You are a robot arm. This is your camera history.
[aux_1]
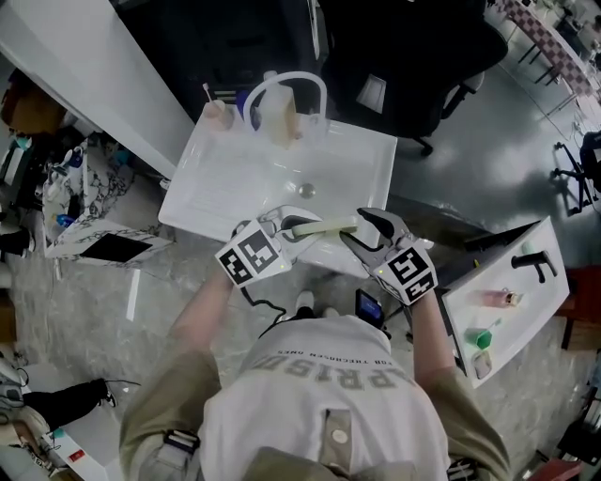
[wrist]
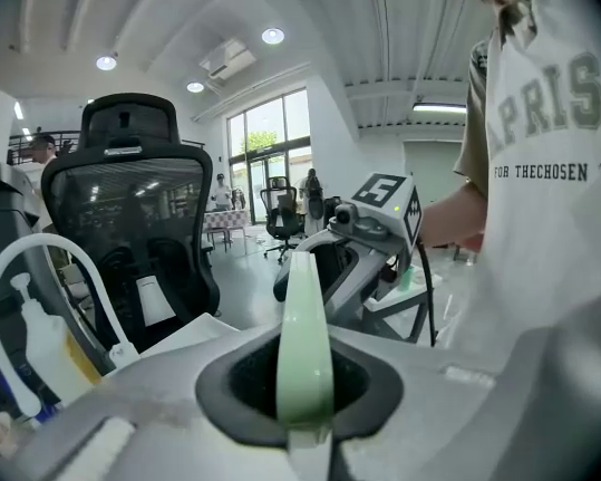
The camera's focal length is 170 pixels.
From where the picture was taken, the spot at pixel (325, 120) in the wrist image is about 3.83 m away.
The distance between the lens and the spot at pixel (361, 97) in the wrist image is 2.07 m.
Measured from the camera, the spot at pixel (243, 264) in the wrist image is 2.31 m away.
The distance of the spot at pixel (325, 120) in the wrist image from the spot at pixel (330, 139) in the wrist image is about 0.56 m.
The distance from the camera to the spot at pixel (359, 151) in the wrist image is 3.76 m.
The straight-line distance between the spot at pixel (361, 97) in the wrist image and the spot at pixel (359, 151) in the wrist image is 1.76 m.
